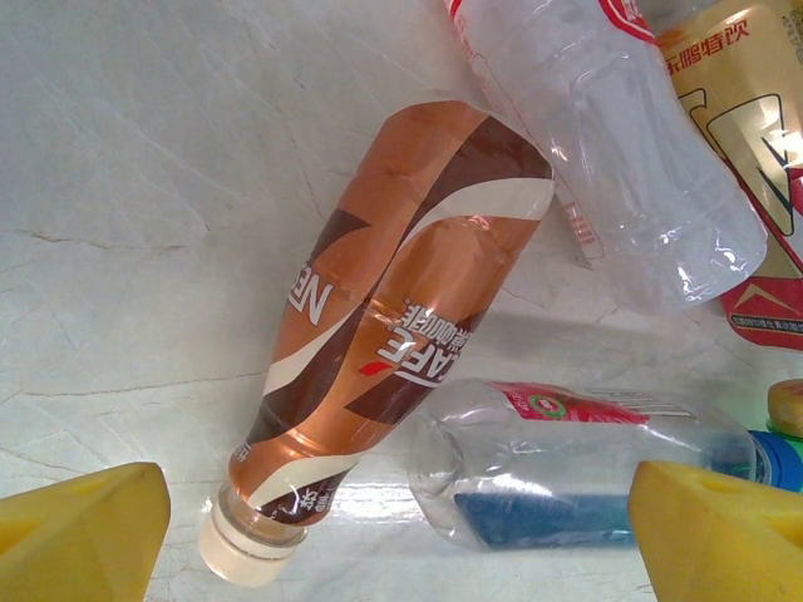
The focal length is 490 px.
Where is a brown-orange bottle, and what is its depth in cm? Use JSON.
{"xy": [447, 197], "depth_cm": 13.1}
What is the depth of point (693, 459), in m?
0.169
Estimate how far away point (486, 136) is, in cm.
13.1
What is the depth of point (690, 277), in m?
0.162
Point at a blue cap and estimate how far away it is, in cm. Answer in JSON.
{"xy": [779, 463], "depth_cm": 20.0}
